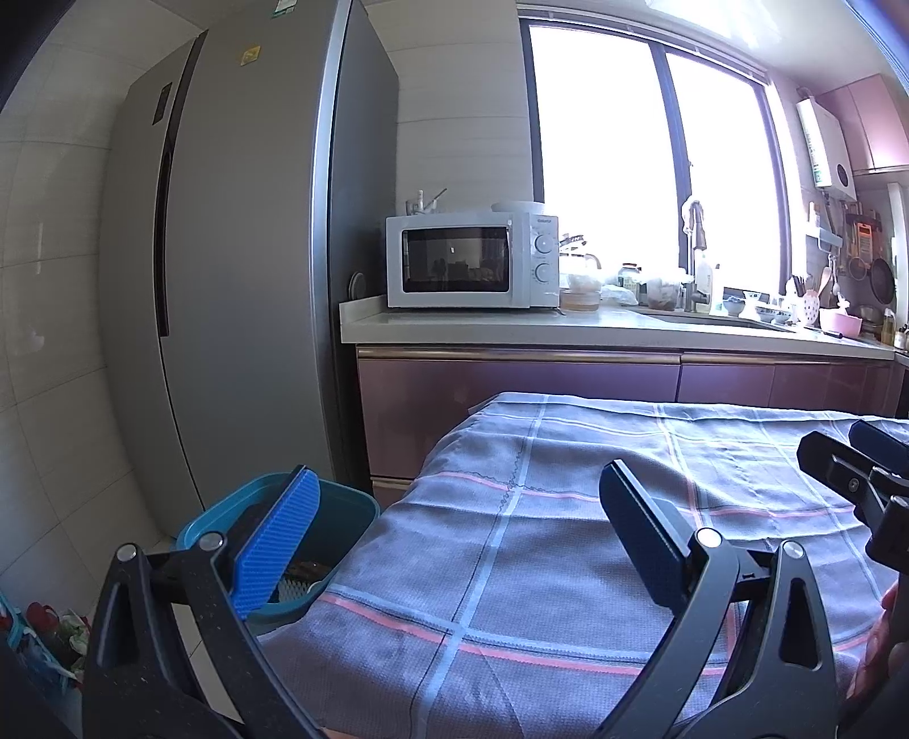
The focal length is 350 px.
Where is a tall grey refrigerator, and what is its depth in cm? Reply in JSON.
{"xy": [250, 186], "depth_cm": 56.1}
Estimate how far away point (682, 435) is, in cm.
36.1
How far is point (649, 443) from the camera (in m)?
0.344
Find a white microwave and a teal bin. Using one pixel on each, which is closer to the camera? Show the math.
White microwave: pixel (446, 260), depth: about 86.5 cm
Teal bin: pixel (345, 514), depth: about 37.0 cm
Depths: 37.0 < 86.5
Closer to the camera: teal bin
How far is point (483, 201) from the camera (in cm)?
114.6
